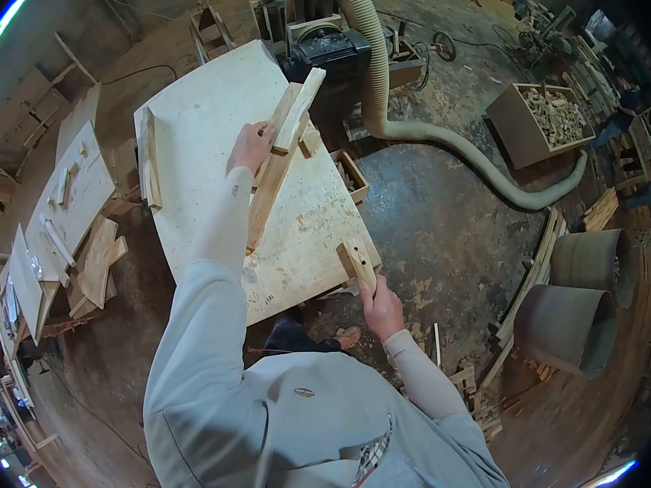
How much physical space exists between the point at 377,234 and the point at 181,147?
48.47 inches

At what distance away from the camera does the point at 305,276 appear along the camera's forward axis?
58.9 centimetres

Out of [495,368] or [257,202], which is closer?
[257,202]

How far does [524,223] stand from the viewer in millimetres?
1568

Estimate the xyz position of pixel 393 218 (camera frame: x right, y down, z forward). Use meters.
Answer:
(0.438, -0.161, 1.563)

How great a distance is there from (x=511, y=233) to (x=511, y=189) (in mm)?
349

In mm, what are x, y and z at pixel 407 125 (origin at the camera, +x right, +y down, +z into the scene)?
(545, -779, 1461)

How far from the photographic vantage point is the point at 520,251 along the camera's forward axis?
5.023 feet

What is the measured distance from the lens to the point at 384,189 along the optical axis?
1567 mm

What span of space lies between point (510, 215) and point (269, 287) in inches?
74.50

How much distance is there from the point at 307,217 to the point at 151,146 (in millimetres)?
521

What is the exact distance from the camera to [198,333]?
240mm

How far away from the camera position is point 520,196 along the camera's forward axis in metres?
1.540

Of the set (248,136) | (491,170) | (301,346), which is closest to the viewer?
(248,136)

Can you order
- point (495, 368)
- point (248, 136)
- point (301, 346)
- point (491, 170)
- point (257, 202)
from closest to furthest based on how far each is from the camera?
point (248, 136)
point (257, 202)
point (301, 346)
point (495, 368)
point (491, 170)

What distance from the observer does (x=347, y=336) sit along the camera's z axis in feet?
4.813

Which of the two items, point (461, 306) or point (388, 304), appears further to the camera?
point (461, 306)

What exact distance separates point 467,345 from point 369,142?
5.192ft

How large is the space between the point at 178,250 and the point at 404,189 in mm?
1382

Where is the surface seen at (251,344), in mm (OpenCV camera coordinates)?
(-481, 667, 1510)

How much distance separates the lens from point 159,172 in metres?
0.598

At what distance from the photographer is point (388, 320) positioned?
1.675 ft

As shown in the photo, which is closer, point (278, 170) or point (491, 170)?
point (278, 170)
